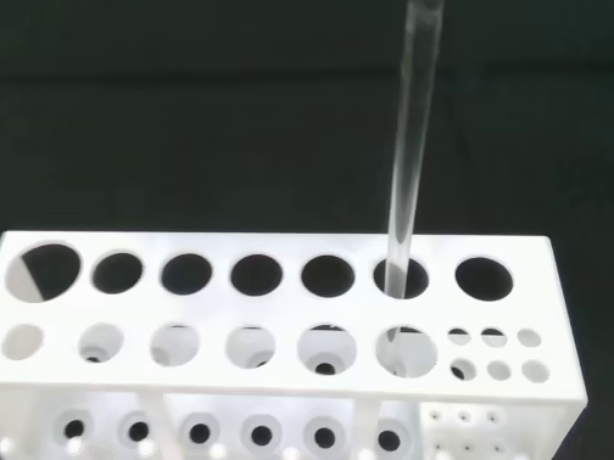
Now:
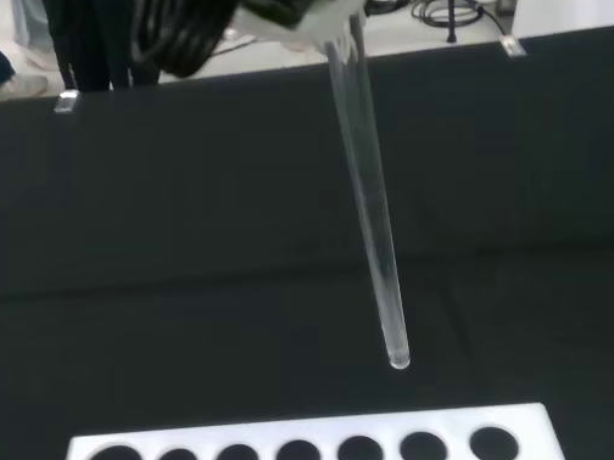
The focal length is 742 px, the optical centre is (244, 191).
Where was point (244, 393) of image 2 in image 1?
[215, 203]
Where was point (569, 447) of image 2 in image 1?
[566, 287]
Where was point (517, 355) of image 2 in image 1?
[523, 186]
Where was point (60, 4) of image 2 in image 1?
out of view
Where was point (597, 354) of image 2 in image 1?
out of view
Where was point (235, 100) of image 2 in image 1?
out of view
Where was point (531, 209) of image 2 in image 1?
[567, 26]
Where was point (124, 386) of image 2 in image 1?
[86, 185]
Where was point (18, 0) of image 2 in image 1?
out of view
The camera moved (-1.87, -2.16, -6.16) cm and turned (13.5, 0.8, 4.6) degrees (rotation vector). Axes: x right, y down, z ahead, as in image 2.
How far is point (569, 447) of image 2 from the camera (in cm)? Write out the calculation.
Same point in image 1: (566, 287)
Lens distortion: small
Without the rotation = (566, 287) rotated by (-13.5, -0.8, -4.6) degrees = (586, 445)
Shift in x = 586 - 569 = 17 px
Pixels from centre = 586 - 244 = 342 px
Depth = (focal length · move right - pixels from centre · move ahead) / shift = (742 · (-1.87) - 342 · (-6.16)) / 17 = (-1387.54 - (-2106.72)) / 17 = 719.18 / 17 = 42.3 cm
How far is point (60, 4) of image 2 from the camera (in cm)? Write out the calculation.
Same point in image 1: out of view, so can't triangulate
Depth ≈ 183.1 cm
